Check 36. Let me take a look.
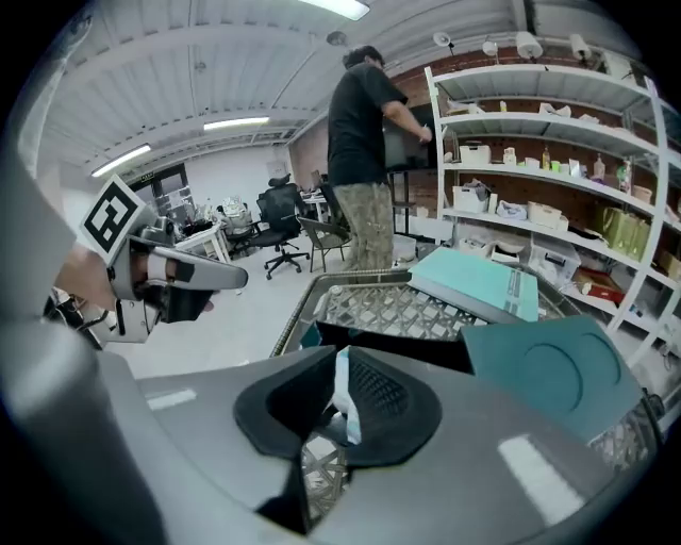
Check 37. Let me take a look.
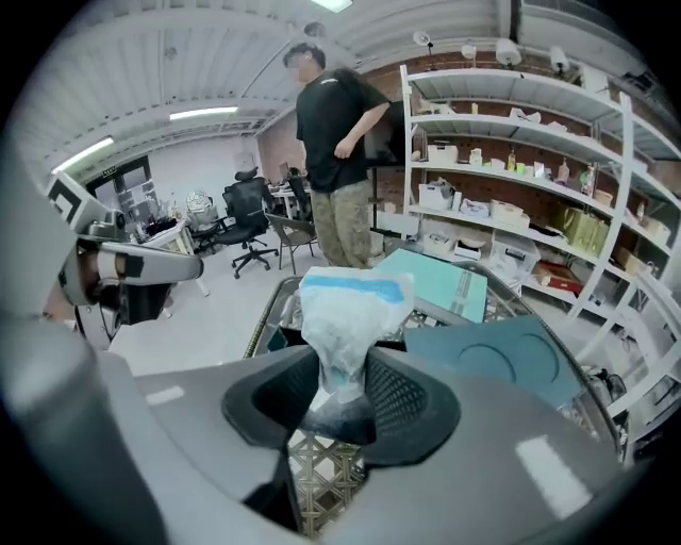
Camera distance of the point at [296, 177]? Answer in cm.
204 cm
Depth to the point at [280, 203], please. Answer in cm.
344 cm
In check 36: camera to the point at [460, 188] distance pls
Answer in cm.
111 cm
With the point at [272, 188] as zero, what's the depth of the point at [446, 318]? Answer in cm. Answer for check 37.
-291 cm
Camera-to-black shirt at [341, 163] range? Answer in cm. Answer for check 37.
82 cm
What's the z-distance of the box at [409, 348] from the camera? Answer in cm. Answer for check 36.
18 cm
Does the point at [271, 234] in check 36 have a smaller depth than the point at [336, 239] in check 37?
nope
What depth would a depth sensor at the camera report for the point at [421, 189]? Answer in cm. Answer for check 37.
130 cm
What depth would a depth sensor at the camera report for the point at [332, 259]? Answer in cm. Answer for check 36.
215 cm
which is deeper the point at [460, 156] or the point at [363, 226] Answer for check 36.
the point at [460, 156]
